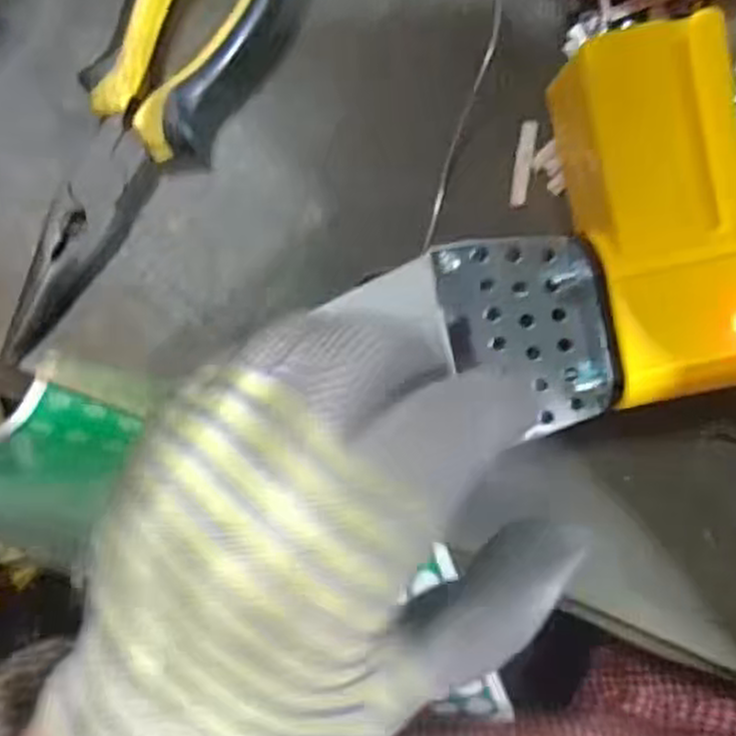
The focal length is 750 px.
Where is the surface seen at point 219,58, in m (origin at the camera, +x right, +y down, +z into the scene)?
(-0.052, -0.109, 0.260)

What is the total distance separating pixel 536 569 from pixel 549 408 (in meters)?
0.076

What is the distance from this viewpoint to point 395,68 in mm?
280

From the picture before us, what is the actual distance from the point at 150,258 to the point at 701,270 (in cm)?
18.2

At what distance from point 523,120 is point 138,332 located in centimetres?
16.3

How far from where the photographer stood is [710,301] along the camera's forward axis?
0.728 ft

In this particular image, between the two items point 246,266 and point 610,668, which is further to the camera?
point 610,668

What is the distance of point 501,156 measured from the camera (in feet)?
0.924

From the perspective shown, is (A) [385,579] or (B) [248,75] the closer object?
(A) [385,579]

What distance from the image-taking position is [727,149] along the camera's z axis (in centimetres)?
22.0

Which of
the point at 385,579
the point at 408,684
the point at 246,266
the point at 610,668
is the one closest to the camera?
the point at 385,579

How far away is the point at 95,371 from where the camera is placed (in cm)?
26.4

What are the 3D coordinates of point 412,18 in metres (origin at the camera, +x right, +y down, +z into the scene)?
(0.017, -0.133, 0.282)

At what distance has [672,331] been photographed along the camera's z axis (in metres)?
0.224

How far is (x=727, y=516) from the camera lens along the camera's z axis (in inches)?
10.73

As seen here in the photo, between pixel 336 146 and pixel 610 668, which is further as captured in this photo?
pixel 610 668

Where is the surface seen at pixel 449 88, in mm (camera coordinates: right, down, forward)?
(30, -105, 278)

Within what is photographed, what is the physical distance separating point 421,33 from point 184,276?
0.419 ft

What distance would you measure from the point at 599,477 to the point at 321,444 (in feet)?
0.509

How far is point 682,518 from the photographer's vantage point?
0.271 meters

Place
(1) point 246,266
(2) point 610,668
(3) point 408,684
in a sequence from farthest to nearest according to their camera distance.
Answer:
(2) point 610,668
(1) point 246,266
(3) point 408,684

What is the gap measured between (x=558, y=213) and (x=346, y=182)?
0.259 feet

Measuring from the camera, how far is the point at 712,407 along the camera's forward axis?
0.271 meters
